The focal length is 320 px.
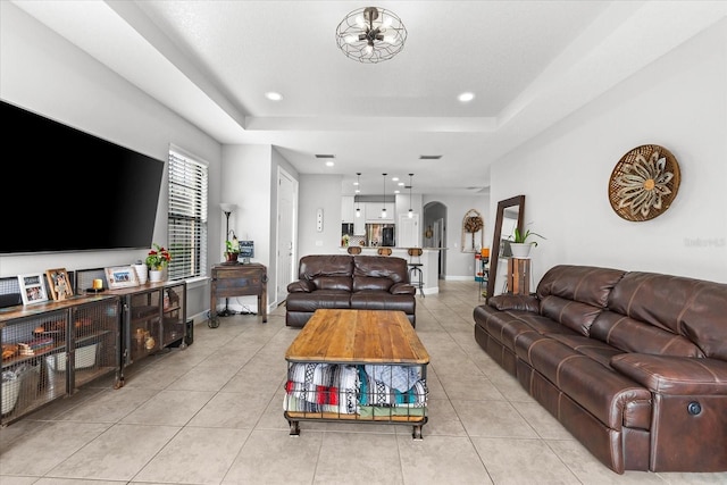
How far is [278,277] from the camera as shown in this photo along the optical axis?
6160 mm

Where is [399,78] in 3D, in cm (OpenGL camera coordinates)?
(38, 175, -347)

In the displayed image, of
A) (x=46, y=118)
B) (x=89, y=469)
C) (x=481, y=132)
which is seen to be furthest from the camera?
(x=481, y=132)

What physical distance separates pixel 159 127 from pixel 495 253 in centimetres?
540

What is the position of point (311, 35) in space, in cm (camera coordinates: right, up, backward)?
(-44, 175, -275)

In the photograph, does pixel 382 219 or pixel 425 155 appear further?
pixel 382 219

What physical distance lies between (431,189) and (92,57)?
8088mm

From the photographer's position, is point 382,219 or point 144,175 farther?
point 382,219

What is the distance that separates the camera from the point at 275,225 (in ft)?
18.4

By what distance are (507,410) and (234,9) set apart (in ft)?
11.8

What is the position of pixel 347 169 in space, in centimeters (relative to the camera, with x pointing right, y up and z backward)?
(-36, 160, -714)

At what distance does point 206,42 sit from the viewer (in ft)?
9.40

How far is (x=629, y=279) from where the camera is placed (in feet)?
8.54

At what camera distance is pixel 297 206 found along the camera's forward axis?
24.2ft

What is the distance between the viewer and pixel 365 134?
4695mm

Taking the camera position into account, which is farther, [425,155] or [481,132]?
[425,155]

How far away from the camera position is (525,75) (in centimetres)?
338

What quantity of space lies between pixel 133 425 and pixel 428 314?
431 cm

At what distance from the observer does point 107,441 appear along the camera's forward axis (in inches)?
76.9

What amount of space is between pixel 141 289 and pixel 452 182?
7281 millimetres

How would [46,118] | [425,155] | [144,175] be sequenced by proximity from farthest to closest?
[425,155], [144,175], [46,118]

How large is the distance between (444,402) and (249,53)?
348 cm

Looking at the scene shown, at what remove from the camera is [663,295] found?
2.25 metres
